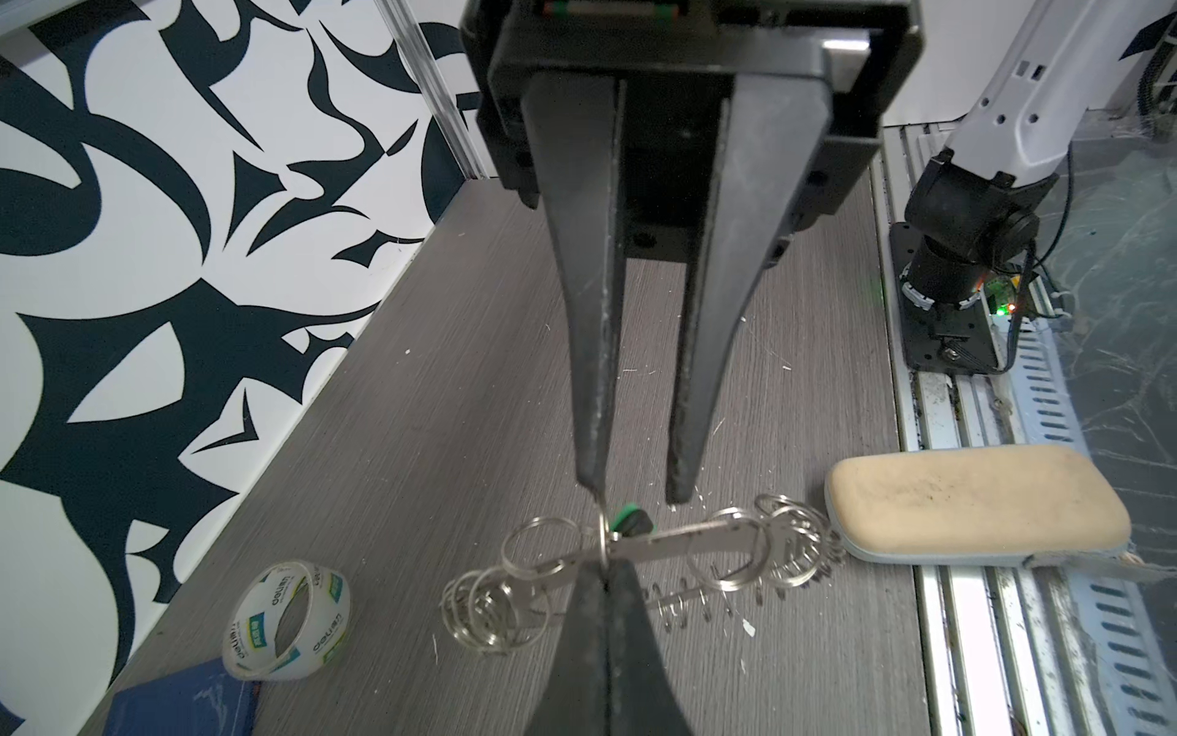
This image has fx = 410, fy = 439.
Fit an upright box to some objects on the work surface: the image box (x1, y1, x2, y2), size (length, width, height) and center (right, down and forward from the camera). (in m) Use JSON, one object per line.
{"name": "white tape roll", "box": [222, 561, 351, 681], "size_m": [0.098, 0.084, 0.051], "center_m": [-0.275, 0.218, 0.402]}

